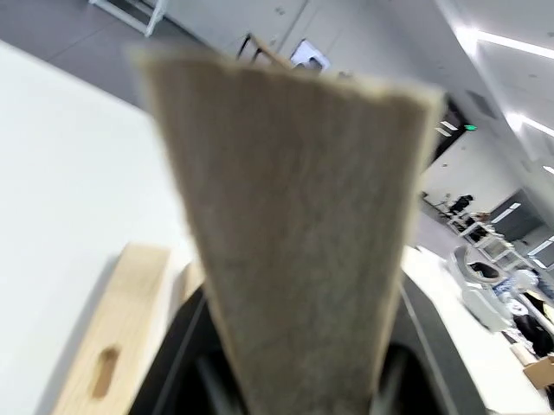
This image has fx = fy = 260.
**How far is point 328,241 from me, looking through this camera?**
1.9 inches

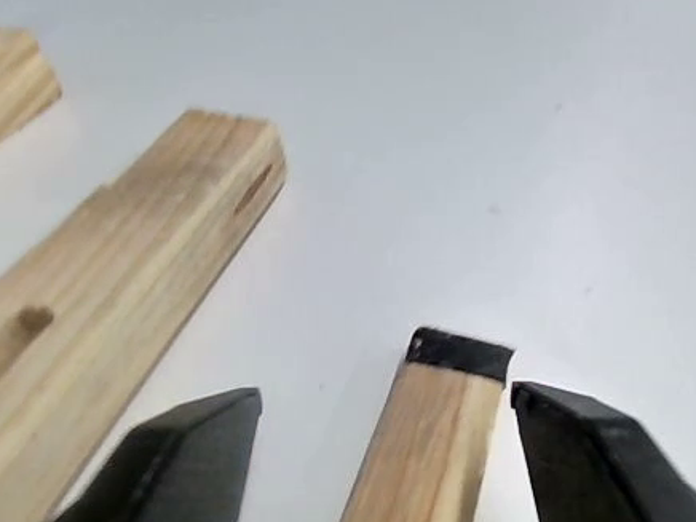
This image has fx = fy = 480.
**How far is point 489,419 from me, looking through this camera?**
4.2 inches

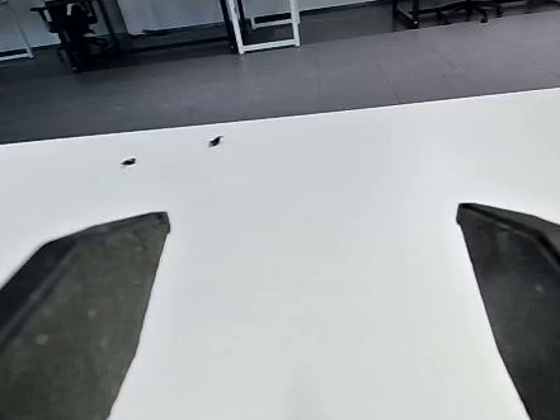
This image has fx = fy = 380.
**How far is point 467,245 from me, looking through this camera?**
3.6 inches

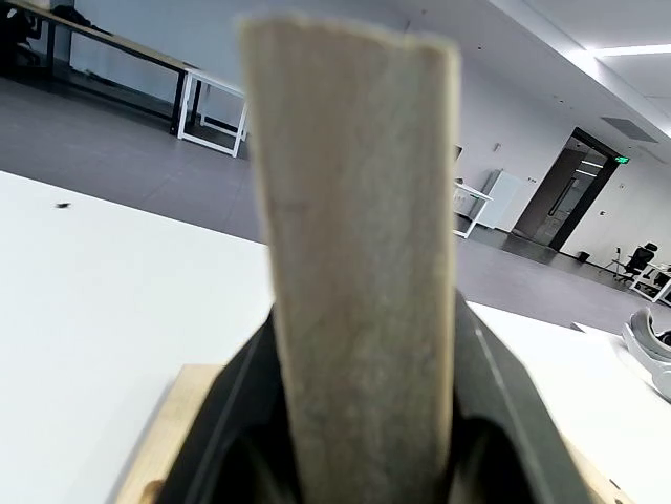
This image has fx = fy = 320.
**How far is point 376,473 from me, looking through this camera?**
2.3 inches

